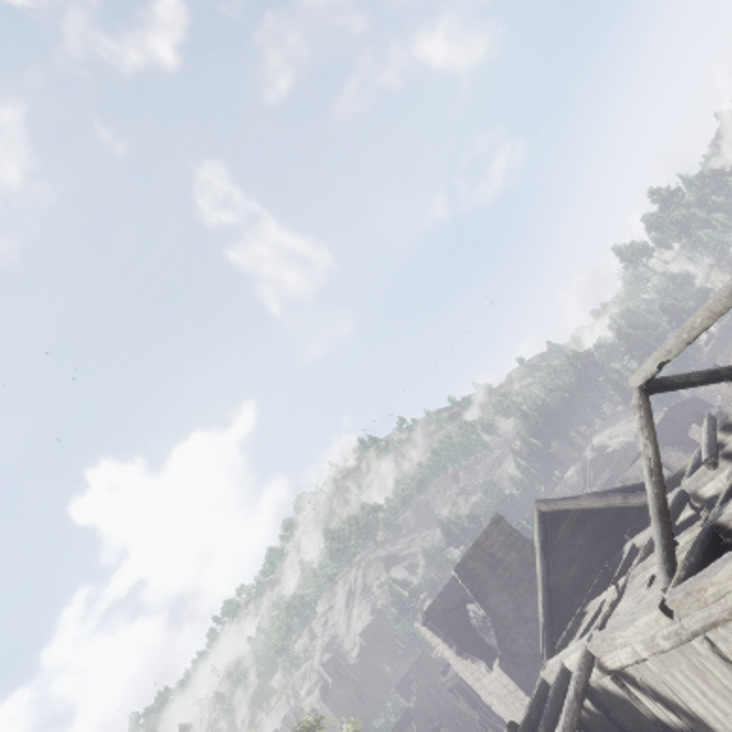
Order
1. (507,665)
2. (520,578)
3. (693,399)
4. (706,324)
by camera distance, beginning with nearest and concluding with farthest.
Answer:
(706,324)
(507,665)
(520,578)
(693,399)

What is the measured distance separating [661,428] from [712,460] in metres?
37.9

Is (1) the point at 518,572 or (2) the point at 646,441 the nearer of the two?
(2) the point at 646,441

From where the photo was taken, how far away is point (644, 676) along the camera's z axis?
1662 centimetres

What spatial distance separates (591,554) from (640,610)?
339 inches

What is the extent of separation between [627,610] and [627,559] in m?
4.82

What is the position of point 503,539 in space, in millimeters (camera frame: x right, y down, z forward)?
(7273, 8808, 33567)

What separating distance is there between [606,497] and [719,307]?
1177 cm

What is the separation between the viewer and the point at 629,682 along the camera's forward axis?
17240 millimetres

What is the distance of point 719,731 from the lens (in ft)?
50.6

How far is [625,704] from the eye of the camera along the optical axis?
717 inches

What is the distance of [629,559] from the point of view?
2157cm

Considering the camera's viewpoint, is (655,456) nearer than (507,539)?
Yes

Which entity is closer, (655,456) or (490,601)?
(655,456)

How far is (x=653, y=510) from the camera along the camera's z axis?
1534 cm

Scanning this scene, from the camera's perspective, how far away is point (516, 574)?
107 ft

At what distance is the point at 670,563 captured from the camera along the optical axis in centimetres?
1460

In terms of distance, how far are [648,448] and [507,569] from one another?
18.5 m

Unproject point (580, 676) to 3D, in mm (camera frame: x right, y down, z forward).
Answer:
(5773, 8140, 17653)

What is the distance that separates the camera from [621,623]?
1641cm

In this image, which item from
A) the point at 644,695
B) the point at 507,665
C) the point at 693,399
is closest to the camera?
the point at 644,695

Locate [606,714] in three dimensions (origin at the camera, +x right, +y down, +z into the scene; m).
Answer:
(7.06, 9.95, 19.39)

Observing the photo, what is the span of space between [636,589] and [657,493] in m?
3.36
